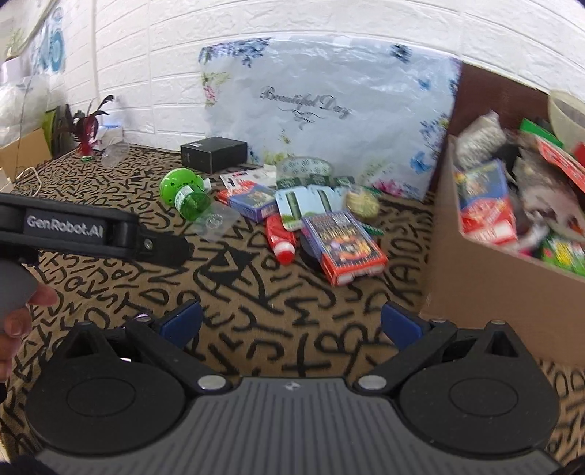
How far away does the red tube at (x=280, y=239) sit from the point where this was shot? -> 30.4cm.
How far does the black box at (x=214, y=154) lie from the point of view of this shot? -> 47.0cm.
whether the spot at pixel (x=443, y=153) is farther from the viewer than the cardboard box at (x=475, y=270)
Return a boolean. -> True
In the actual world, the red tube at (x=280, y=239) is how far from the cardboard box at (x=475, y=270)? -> 20.3cm.
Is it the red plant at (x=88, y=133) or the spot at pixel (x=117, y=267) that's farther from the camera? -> The red plant at (x=88, y=133).
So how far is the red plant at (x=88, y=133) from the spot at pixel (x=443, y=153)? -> 81.5cm.
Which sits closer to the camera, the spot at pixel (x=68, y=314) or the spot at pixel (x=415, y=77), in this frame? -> The spot at pixel (x=68, y=314).
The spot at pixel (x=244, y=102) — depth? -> 47.7cm.
